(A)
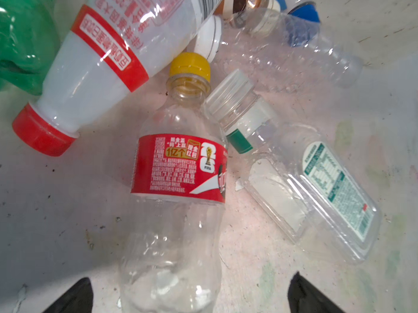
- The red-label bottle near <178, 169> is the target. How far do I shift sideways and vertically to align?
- Left 0.5 centimeters, then up 4.0 centimeters.
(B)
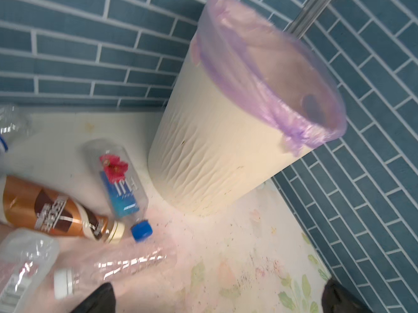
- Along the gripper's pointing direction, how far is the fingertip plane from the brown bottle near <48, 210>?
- Roughly 16.5 centimeters.
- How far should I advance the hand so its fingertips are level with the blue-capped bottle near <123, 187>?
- Roughly 23.8 centimeters.
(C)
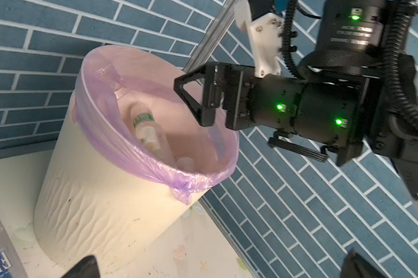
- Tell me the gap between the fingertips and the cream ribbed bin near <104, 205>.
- Roughly 27.8 centimeters.
